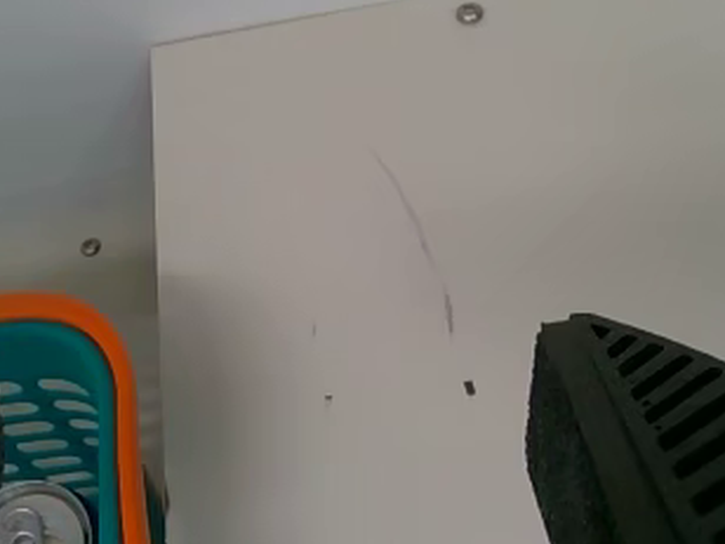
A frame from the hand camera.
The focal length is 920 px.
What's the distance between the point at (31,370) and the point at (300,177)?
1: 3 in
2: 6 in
2
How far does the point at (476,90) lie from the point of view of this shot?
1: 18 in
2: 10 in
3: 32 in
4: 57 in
1
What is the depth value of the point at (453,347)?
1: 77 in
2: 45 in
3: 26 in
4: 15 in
4
